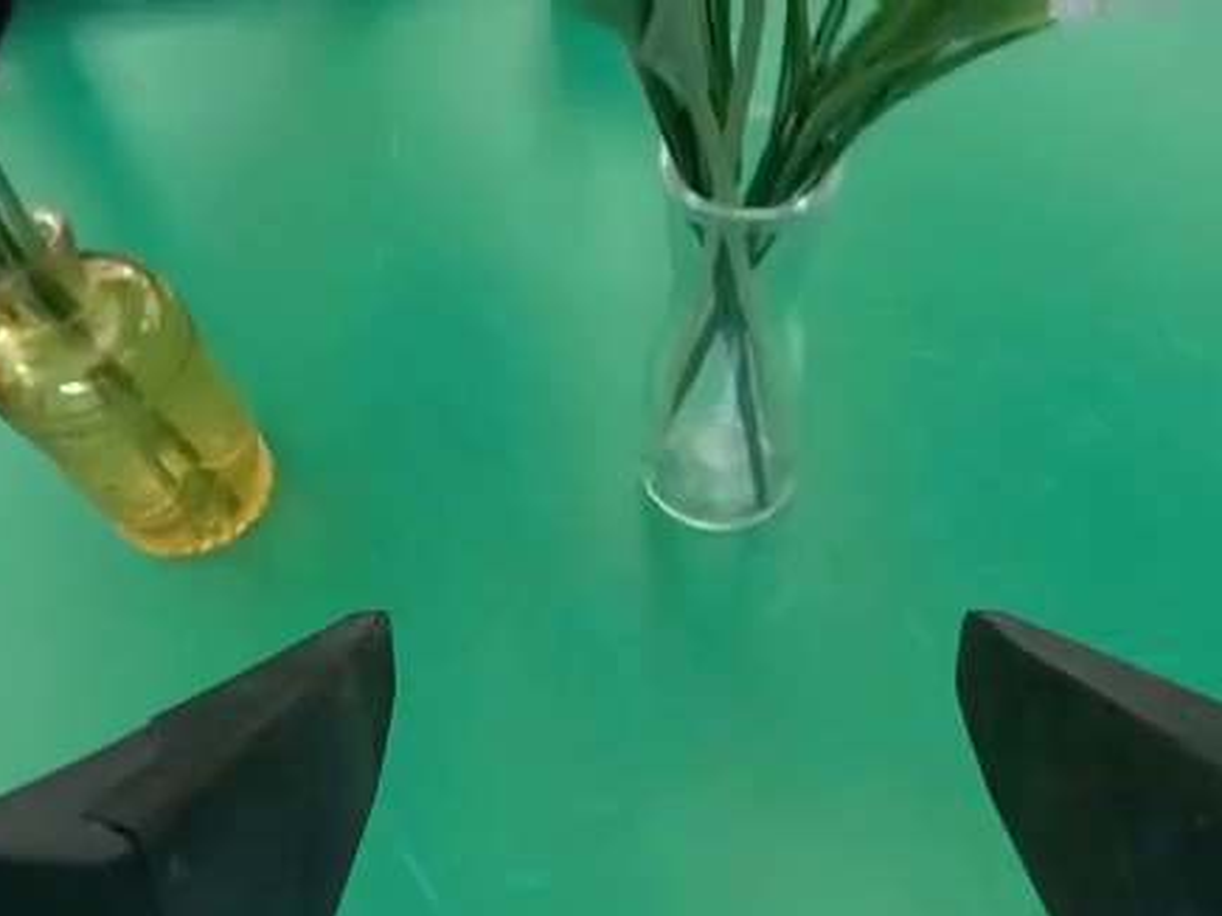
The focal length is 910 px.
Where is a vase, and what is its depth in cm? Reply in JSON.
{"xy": [94, 366], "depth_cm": 27.5}
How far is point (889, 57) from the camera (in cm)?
20.0
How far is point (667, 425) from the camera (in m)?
0.320
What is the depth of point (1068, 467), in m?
0.344
